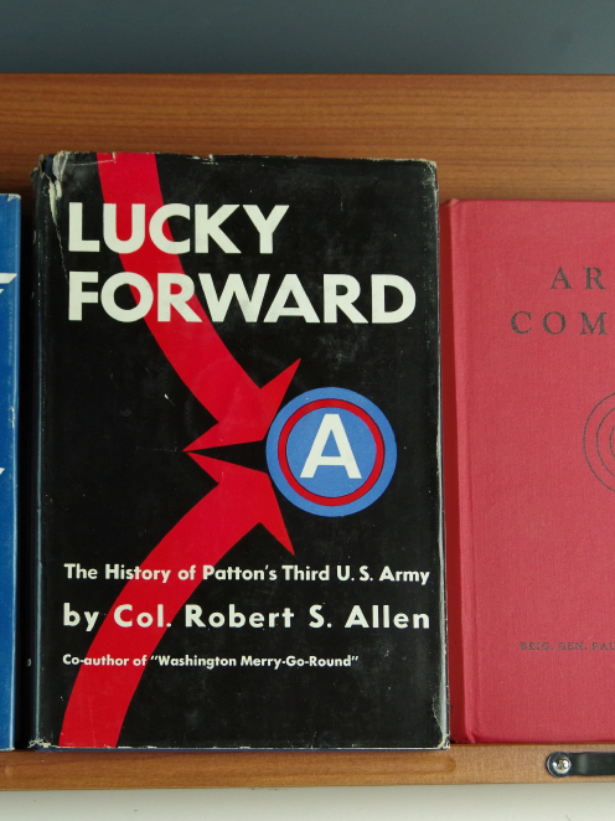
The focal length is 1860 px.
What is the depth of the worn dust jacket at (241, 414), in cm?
70.7
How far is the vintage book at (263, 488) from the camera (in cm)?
70.7
